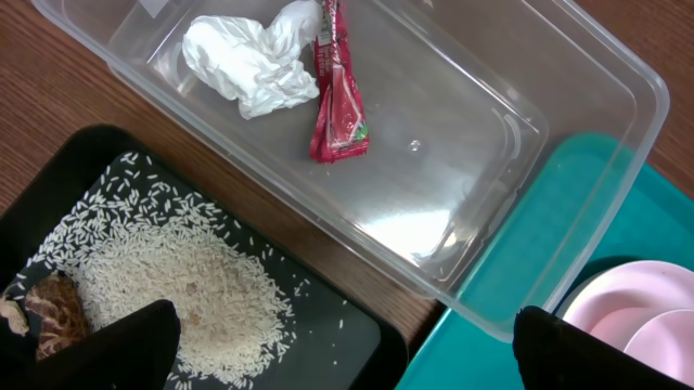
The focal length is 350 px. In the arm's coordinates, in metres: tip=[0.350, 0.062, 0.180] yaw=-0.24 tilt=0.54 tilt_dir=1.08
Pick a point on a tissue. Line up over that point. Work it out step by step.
Tissue: at (255, 60)
Spot straight below the gripper: (311, 254)
Offset right in the picture ≈ -0.040 m
Offset up in the picture ≈ 0.127 m
Picture right, in the arm's axes = (cos(yaw), sin(yaw)) = (cos(-0.24), sin(-0.24)) = (0.971, -0.238)
Picture up, in the arm's axes = (-sin(yaw), cos(yaw)) = (0.238, 0.971)
Move = offset right × picture right + offset up × picture up = -0.040 × (0.971, -0.238) + 0.127 × (0.238, 0.971) = (-0.009, 0.133) m
Target = tip + move = (0.350, 0.062) + (-0.009, 0.133) = (0.341, 0.195) m
Distance to move = √((-0.009)² + 0.133²) = 0.133 m
Lined up before the move (within 0.02 m)? 0.133 ≥ 0.02, so no
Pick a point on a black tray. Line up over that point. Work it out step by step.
Black tray: at (358, 347)
Spot straight below the gripper: (311, 254)
Offset right in the picture ≈ 0.038 m
Offset up in the picture ≈ -0.073 m
Picture right, in the arm's axes = (cos(yaw), sin(yaw)) = (cos(-0.24), sin(-0.24)) = (0.971, -0.238)
Picture up, in the arm's axes = (-sin(yaw), cos(yaw)) = (0.238, 0.971)
Move = offset right × picture right + offset up × picture up = 0.038 × (0.971, -0.238) + (-0.073) × (0.238, 0.971) = (0.020, -0.080) m
Target = tip + move = (0.350, 0.062) + (0.020, -0.080) = (0.370, -0.018) m
Distance to move = √(0.020² + (-0.080)²) = 0.082 m
Lined up before the move (within 0.02 m)? 0.082 ≥ 0.02, so no
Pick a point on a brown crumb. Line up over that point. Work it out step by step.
Brown crumb: at (49, 314)
Spot straight below the gripper: (311, 254)
Offset right in the picture ≈ -0.170 m
Offset up in the picture ≈ -0.037 m
Picture right, in the arm's axes = (cos(yaw), sin(yaw)) = (cos(-0.24), sin(-0.24)) = (0.971, -0.238)
Picture up, in the arm's axes = (-sin(yaw), cos(yaw)) = (0.238, 0.971)
Move = offset right × picture right + offset up × picture up = -0.170 × (0.971, -0.238) + (-0.037) × (0.238, 0.971) = (-0.174, 0.005) m
Target = tip + move = (0.350, 0.062) + (-0.174, 0.005) = (0.176, 0.067) m
Distance to move = √((-0.174)² + 0.005²) = 0.174 m
Lined up before the move (within 0.02 m)? 0.174 ≥ 0.02, so no
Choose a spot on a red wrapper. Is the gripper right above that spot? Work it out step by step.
Red wrapper: at (336, 98)
Spot straight below the gripper: (311, 254)
Offset right in the picture ≈ 0.014 m
Offset up in the picture ≈ 0.114 m
Picture right, in the arm's axes = (cos(yaw), sin(yaw)) = (cos(-0.24), sin(-0.24)) = (0.971, -0.238)
Picture up, in the arm's axes = (-sin(yaw), cos(yaw)) = (0.238, 0.971)
Move = offset right × picture right + offset up × picture up = 0.014 × (0.971, -0.238) + 0.114 × (0.238, 0.971) = (0.041, 0.107) m
Target = tip + move = (0.350, 0.062) + (0.041, 0.107) = (0.391, 0.169) m
Distance to move = √(0.041² + 0.107²) = 0.115 m
Lined up (within 0.02 m)? 0.115 ≥ 0.02, so no
